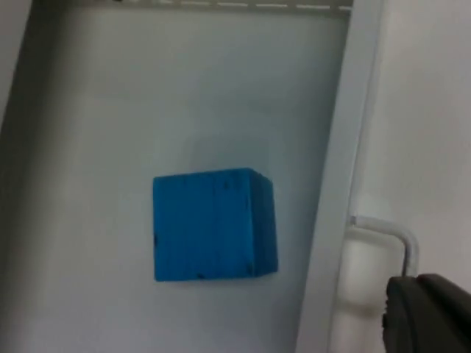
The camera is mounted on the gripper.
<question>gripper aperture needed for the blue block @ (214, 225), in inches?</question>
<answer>3in</answer>
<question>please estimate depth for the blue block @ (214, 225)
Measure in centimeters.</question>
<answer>22cm</answer>
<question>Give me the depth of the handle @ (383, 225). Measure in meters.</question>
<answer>0.24m</answer>
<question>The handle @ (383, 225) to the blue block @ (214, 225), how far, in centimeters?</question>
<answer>9cm</answer>
